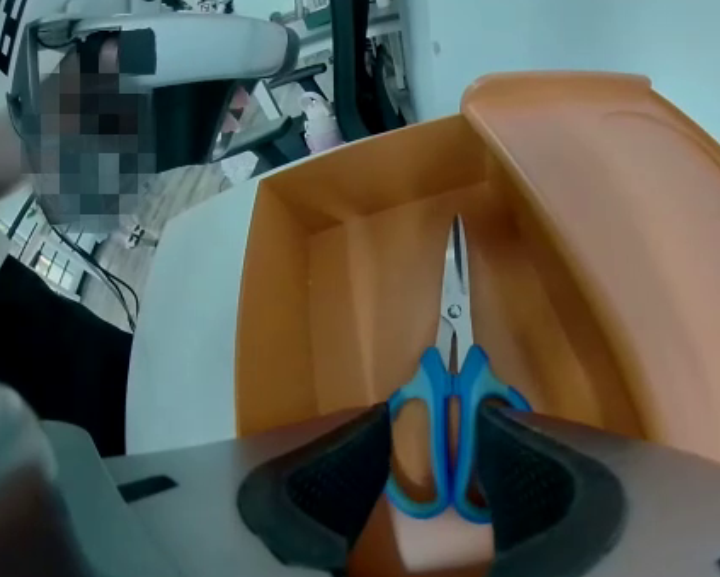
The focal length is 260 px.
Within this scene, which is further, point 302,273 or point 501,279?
point 302,273

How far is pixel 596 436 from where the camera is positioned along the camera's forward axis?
0.051 metres

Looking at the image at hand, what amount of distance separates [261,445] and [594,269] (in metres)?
0.132

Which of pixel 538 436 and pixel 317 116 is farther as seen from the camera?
pixel 317 116

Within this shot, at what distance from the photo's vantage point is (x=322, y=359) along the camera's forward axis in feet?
0.538

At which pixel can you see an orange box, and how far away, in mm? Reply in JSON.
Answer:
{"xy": [315, 300], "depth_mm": 182}

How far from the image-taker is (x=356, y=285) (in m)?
0.176

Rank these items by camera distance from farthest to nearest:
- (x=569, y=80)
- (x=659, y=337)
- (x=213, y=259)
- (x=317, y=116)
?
(x=317, y=116) → (x=213, y=259) → (x=569, y=80) → (x=659, y=337)

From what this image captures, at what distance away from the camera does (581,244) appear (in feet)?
0.251

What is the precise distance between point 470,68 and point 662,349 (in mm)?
630

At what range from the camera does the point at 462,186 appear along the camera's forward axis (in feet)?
0.570

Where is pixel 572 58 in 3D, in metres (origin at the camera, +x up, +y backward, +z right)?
(0.393, -0.235, 0.327)

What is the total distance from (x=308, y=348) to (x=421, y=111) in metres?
0.817

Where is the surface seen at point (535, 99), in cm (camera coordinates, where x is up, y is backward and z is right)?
(11.7, -10.8, 10.0)

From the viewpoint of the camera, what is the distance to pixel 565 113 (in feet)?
0.337

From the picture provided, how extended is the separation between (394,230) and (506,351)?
0.113 m

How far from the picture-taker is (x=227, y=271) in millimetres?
231

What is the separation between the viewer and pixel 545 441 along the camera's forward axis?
0.194 ft
